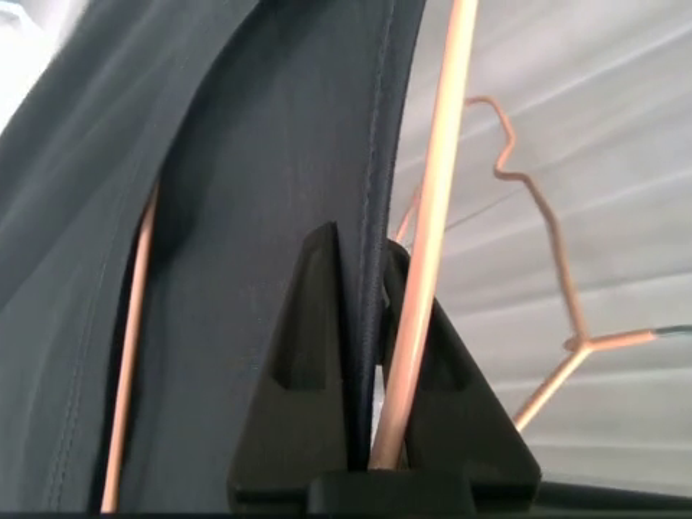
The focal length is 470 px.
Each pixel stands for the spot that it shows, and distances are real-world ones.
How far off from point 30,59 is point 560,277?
1.242 meters

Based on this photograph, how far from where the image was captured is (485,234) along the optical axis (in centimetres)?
87.2

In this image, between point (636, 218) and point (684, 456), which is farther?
point (684, 456)

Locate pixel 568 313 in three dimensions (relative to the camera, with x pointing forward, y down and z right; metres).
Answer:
(0.907, 0.102, 0.418)

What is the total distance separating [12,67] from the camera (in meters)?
1.005

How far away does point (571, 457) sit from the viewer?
3.906 feet

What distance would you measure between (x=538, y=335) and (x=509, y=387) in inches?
7.81

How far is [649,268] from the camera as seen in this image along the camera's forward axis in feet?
2.549

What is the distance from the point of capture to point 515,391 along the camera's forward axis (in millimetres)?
1114

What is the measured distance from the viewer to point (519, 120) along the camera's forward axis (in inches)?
27.77

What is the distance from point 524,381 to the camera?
1.077m

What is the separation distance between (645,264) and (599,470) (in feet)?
2.143

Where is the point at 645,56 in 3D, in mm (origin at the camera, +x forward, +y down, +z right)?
(586, -246, 361)

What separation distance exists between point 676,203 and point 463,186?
0.303 meters

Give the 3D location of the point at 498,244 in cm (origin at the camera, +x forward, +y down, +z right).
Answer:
(87.4, -2.7, 27.6)

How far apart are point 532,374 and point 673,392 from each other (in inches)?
9.79

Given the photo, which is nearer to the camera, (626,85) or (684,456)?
(626,85)

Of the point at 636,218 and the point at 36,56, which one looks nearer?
the point at 636,218

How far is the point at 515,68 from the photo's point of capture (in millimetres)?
660

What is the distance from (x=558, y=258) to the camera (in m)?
0.838

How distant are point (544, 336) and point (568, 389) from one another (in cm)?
15.9
